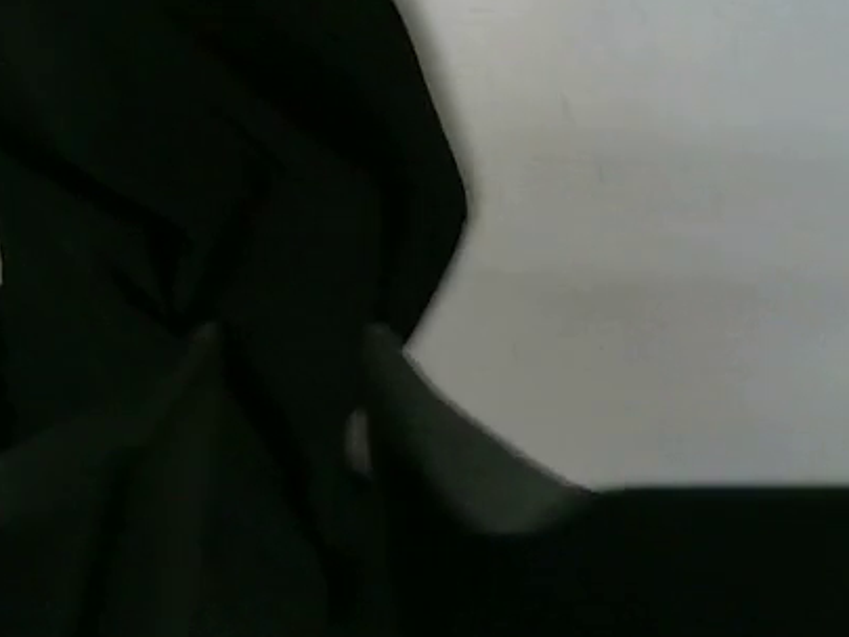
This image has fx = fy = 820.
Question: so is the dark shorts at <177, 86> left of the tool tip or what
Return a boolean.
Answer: True

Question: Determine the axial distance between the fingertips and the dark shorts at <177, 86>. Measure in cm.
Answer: 15.8cm.

